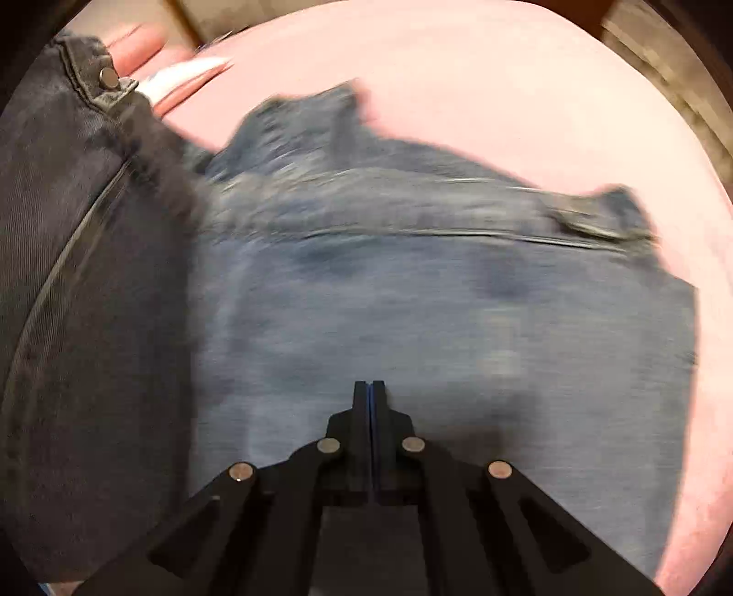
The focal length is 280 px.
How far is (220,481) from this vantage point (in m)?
0.059

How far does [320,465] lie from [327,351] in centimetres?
7.0

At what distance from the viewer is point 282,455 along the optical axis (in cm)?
11.7

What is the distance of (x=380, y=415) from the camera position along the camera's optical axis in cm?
9.5

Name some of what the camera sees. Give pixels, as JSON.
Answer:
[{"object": "jeans", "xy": [435, 298]}, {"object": "metal button", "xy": [109, 77]}, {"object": "pink bed", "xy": [527, 92]}]

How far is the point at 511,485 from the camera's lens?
5.8cm

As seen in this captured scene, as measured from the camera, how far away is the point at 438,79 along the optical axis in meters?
0.226

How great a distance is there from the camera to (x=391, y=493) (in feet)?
0.214

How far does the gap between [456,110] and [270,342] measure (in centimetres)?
25.1

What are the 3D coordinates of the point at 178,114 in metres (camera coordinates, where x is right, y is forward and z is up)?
(-0.445, 0.415, 0.473)

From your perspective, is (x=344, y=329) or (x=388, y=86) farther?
(x=388, y=86)

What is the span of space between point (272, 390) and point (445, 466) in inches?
3.76

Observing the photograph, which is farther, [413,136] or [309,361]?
[413,136]

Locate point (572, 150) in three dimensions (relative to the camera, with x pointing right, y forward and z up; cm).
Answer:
(17.5, 16.0, 14.2)

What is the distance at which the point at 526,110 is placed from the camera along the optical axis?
0.184m

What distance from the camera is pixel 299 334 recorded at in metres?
0.142

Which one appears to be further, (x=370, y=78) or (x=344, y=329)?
(x=370, y=78)

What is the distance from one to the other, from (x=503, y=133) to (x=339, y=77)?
0.791ft
